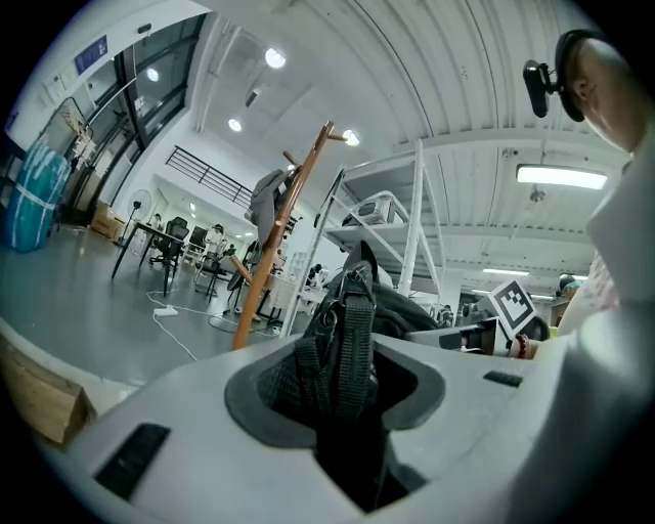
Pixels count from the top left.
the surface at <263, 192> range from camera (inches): 14.9
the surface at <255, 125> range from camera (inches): 141.5
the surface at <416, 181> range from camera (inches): 24.5
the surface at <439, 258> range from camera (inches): 68.4
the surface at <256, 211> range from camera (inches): 15.0
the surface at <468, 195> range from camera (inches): 68.5
